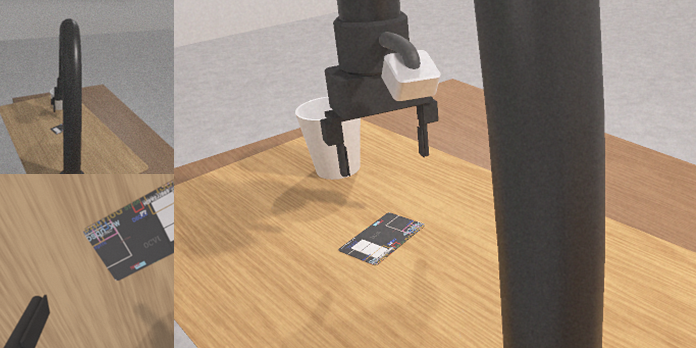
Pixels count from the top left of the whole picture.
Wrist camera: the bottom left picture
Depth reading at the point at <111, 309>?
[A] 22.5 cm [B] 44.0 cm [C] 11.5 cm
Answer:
A
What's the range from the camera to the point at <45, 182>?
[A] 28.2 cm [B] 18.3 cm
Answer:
B
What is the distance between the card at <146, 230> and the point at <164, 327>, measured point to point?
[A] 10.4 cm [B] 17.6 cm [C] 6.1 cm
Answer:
A
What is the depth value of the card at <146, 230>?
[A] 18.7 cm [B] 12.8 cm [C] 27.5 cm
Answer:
A
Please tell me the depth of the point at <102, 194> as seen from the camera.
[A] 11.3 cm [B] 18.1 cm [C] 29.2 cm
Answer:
B
